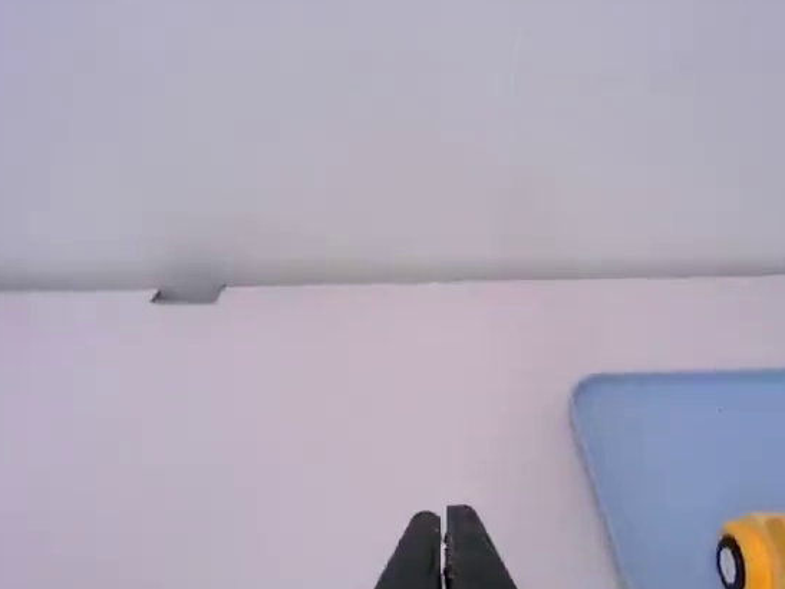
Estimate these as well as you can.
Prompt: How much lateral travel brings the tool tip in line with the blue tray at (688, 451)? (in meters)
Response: right 0.166 meters

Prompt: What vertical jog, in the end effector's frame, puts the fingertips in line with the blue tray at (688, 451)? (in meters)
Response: down 0.167 meters

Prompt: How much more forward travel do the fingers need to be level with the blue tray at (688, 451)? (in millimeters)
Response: 239 millimeters

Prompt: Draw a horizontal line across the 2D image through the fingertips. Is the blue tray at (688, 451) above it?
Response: yes

